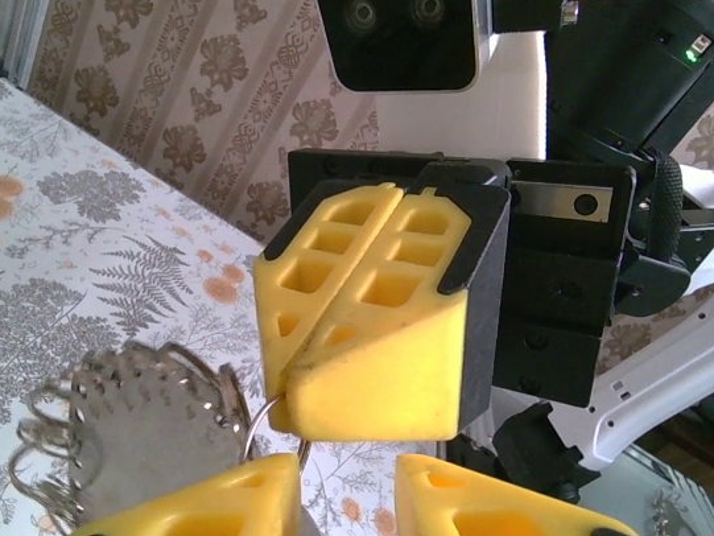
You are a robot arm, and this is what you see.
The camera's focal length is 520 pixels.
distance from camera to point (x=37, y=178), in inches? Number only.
21.5

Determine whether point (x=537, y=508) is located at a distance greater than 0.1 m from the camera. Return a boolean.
False

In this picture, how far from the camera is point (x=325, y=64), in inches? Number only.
25.9

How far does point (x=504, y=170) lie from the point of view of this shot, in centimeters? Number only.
13.8

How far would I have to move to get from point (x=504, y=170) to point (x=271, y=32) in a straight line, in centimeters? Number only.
59.5

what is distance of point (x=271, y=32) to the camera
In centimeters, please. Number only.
64.8

